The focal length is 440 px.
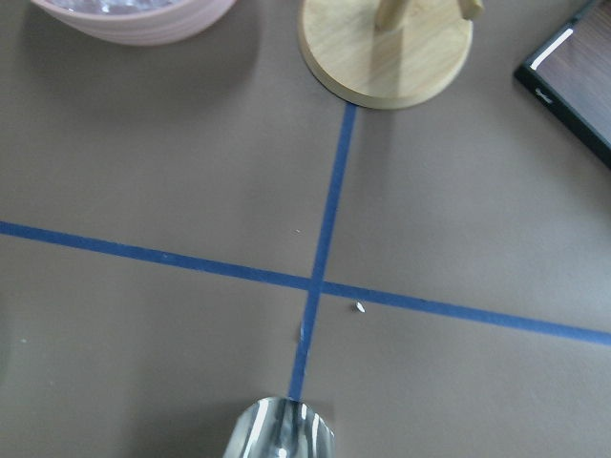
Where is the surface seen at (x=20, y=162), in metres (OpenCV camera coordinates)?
(-0.236, -0.054, 0.363)

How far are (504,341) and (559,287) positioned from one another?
6.5 centimetres

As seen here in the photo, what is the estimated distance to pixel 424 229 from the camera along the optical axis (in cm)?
36.6

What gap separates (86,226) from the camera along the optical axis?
35.7 cm

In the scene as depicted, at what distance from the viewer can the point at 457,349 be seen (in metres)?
0.353

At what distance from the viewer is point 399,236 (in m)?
0.365

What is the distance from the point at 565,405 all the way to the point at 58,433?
395mm

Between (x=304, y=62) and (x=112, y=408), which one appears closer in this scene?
(x=112, y=408)

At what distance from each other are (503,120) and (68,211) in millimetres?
373

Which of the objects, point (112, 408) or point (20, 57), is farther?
point (20, 57)

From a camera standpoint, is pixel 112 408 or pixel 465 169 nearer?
pixel 112 408

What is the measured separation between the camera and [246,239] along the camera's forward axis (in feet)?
1.181

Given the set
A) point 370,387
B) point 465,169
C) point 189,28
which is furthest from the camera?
point 465,169

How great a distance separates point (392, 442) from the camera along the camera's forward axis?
341mm

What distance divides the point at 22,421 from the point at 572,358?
0.433 meters

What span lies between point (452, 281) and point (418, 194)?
7.7 cm

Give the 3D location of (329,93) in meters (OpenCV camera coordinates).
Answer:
(0.020, -0.115, 0.380)

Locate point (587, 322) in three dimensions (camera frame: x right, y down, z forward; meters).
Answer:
(0.229, 0.078, 0.359)

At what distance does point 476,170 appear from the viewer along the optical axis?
14.75 inches

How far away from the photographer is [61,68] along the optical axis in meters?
0.376

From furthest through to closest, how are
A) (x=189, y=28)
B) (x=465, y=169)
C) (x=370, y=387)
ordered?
(x=465, y=169) > (x=370, y=387) > (x=189, y=28)

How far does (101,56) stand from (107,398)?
28.2 cm

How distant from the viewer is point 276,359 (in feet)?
1.140
